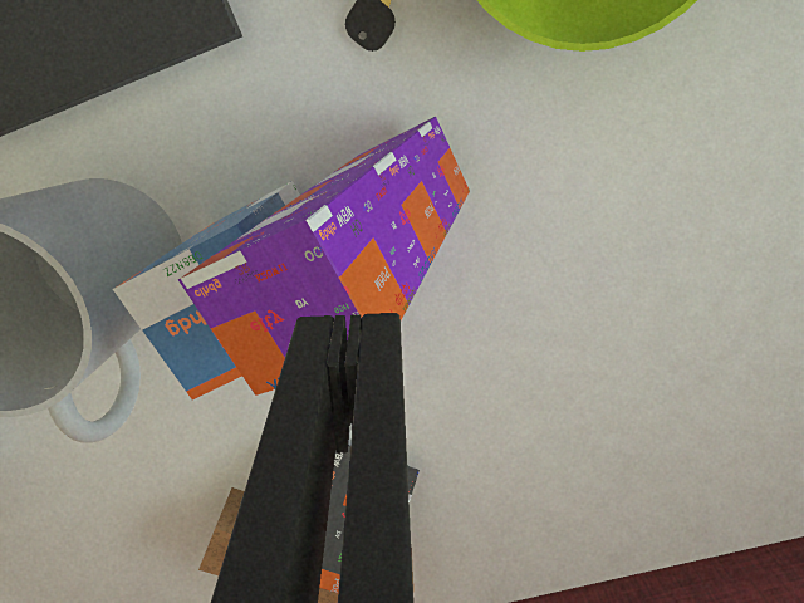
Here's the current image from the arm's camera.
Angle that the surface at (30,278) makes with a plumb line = 0 degrees
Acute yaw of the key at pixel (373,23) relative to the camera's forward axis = 40 degrees
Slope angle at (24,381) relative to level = 90 degrees
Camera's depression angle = 71 degrees
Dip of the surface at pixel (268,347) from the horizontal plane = 18 degrees
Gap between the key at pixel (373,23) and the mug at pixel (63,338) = 14 cm
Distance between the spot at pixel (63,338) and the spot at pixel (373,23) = 23 cm
